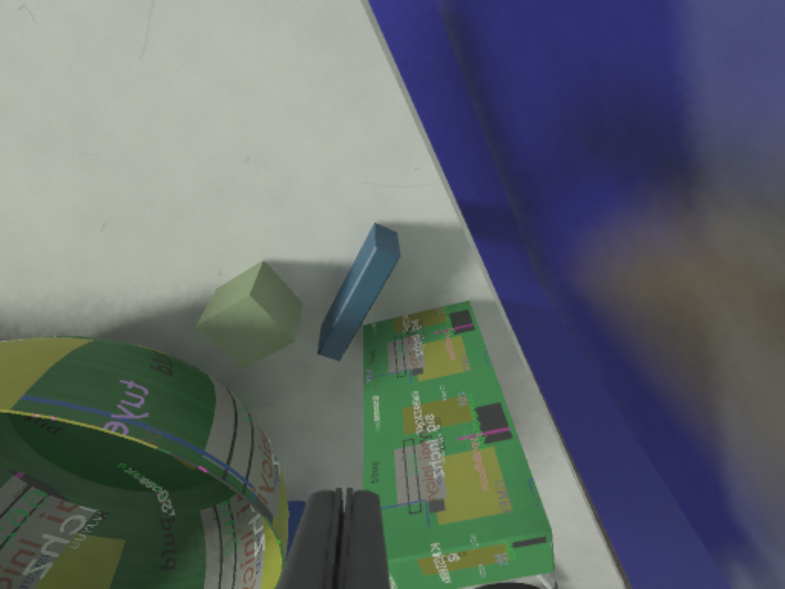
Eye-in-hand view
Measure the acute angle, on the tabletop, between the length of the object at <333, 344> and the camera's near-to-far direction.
About 32 degrees.

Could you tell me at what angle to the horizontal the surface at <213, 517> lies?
About 51 degrees.

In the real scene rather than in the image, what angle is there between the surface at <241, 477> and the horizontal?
About 89 degrees.

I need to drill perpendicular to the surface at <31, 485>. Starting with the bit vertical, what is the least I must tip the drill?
About 47 degrees.

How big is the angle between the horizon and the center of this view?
About 56 degrees.

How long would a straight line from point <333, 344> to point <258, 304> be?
About 35 mm.

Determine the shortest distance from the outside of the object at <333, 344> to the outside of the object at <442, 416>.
About 7 mm.

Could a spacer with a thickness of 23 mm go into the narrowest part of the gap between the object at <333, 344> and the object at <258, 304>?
No.

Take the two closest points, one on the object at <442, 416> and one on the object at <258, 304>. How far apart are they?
About 29 mm.

